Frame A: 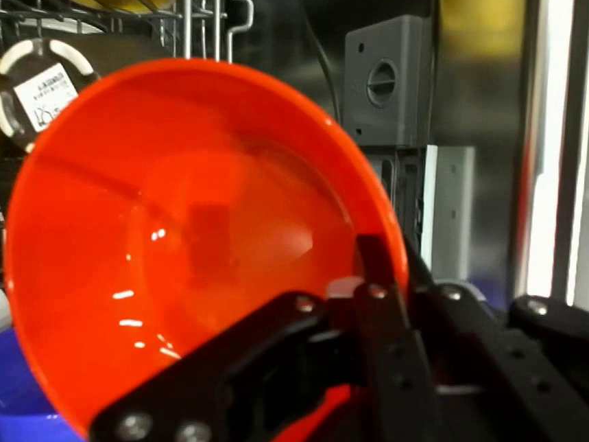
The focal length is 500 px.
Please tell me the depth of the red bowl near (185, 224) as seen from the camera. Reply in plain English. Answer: In camera coordinates, the red bowl near (185, 224) has a depth of 19.9 cm.
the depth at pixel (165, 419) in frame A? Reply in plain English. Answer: The scene depth at pixel (165, 419) in frame A is 8.4 cm.
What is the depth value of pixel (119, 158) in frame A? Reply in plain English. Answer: Seen from the camera, pixel (119, 158) in frame A lies at a depth of 18.5 cm.
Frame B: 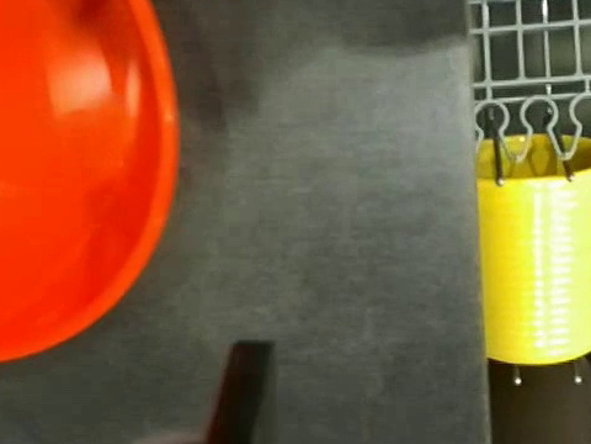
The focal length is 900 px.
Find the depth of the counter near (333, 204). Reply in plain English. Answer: In camera coordinates, the counter near (333, 204) has a depth of 25.2 cm.
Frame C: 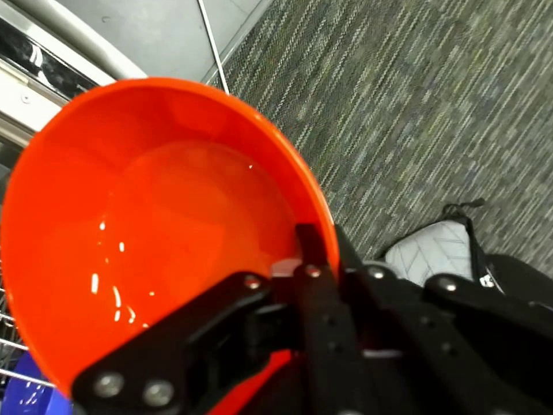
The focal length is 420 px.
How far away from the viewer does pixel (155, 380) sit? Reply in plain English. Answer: From where the picture was taken, pixel (155, 380) is about 8.3 cm away.
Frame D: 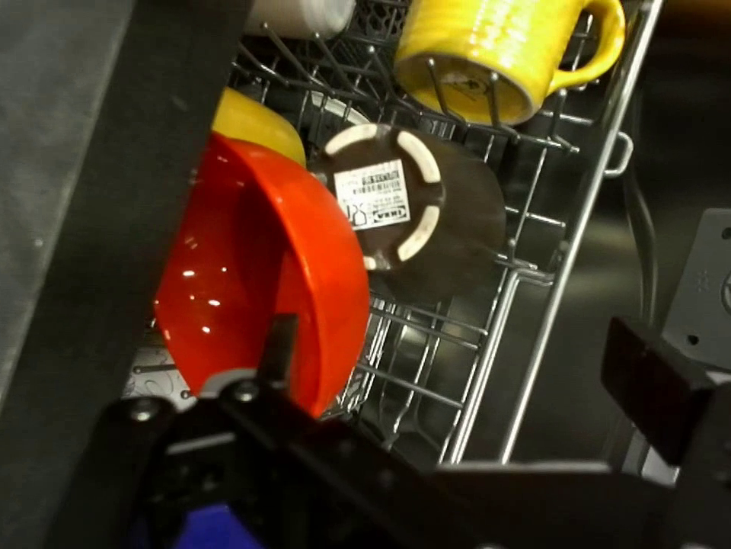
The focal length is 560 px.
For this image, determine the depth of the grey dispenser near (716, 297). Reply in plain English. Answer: Seen from the camera, the grey dispenser near (716, 297) lies at a depth of 35.7 cm.
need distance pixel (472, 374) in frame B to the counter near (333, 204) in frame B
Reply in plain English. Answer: The direct distance between pixel (472, 374) in frame B and the counter near (333, 204) in frame B works out to 6.7 cm.
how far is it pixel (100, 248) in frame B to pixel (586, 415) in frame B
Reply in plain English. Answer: The distance from pixel (100, 248) in frame B to pixel (586, 415) in frame B is 34.6 cm.
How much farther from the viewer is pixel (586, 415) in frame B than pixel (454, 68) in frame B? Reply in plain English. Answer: Relative to pixel (454, 68) in frame B, pixel (586, 415) in frame B is further back by 26.2 cm.
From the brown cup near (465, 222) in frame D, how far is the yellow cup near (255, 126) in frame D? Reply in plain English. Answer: The brown cup near (465, 222) in frame D and the yellow cup near (255, 126) in frame D are 12.9 cm apart.
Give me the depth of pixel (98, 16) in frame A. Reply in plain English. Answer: The distance between the lens and pixel (98, 16) in frame A is 36.7 cm.
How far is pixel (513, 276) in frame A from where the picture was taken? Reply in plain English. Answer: Pixel (513, 276) in frame A sits 31.5 cm from the camera.
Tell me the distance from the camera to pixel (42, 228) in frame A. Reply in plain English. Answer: Pixel (42, 228) in frame A lies at roughly 17.6 cm from the camera.
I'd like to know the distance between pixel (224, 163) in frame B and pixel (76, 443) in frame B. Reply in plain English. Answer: The distance from pixel (224, 163) in frame B to pixel (76, 443) in frame B is 11.6 cm.
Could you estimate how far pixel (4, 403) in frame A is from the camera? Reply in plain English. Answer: Along the camera's viewing axis, pixel (4, 403) in frame A is 29.1 cm out.
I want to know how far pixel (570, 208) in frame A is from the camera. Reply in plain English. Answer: The photo places pixel (570, 208) in frame A at a depth of 29.3 cm.
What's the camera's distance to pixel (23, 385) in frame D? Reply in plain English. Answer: Along the camera's viewing axis, pixel (23, 385) in frame D is 11.3 cm out.
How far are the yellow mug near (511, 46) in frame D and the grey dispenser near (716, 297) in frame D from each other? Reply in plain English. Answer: The actual distance between the yellow mug near (511, 46) in frame D and the grey dispenser near (716, 297) in frame D is close to 21.6 cm.
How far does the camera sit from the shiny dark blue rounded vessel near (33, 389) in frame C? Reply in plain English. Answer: From where the picture was taken, the shiny dark blue rounded vessel near (33, 389) in frame C is about 52.0 cm away.
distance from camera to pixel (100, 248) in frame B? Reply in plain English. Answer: The estimated depth of pixel (100, 248) in frame B from the camera is 24.0 cm.
